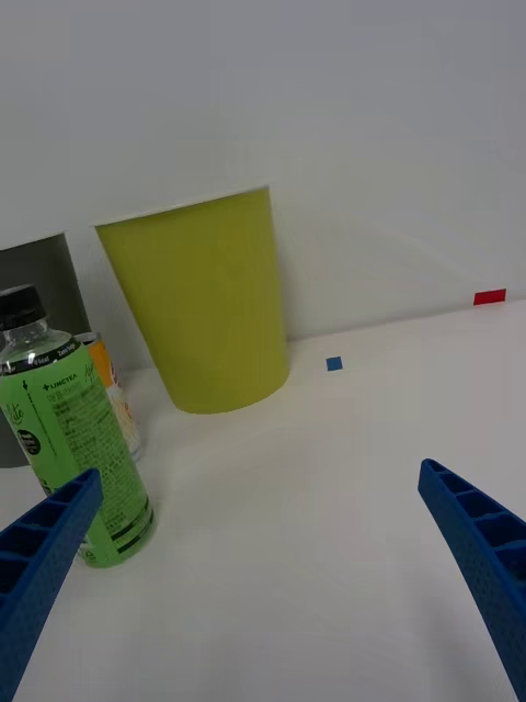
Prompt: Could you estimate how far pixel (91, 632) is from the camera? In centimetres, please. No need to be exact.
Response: ~27 cm

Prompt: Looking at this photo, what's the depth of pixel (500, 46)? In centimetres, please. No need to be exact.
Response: ~50 cm

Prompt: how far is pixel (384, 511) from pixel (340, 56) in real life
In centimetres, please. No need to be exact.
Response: ~50 cm

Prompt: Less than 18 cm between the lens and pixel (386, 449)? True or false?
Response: false

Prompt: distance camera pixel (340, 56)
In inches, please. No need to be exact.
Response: ~20 in

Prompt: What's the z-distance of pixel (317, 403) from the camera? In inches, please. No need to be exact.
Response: ~19 in

